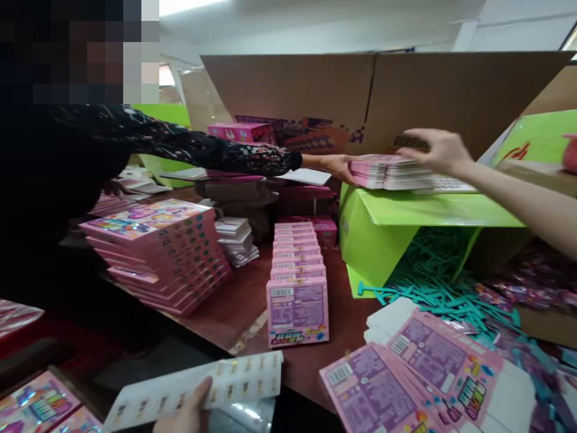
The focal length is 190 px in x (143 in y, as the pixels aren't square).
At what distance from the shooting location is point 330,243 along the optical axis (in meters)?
0.721

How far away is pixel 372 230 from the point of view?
1.623ft

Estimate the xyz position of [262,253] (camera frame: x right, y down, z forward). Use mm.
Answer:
(-92, 191, 769)

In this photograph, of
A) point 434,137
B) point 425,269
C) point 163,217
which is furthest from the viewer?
point 425,269

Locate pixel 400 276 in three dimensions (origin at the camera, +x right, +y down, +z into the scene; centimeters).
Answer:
(36.6, 26.1, 56.9)

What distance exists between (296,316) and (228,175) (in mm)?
523

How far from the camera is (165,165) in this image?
1462 millimetres

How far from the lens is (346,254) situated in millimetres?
631

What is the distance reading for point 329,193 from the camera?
2.737ft

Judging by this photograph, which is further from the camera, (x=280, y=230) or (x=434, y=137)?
(x=280, y=230)

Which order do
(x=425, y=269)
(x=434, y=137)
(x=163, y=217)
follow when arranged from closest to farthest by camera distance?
(x=434, y=137), (x=163, y=217), (x=425, y=269)

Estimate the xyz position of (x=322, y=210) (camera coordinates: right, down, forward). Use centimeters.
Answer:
(15.5, -3.6, 83.2)

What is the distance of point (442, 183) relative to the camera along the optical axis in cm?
49.4

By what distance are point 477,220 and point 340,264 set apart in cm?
44.9

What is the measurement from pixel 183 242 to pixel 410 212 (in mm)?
527

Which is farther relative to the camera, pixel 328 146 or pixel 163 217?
pixel 328 146

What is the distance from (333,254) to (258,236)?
12.10 inches

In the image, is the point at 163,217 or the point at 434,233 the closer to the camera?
the point at 163,217

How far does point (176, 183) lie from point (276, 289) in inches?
60.11

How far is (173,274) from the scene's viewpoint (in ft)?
1.646

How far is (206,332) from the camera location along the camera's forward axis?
1.690ft

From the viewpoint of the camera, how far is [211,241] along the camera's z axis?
0.575 m

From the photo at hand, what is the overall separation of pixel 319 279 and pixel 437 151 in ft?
1.330
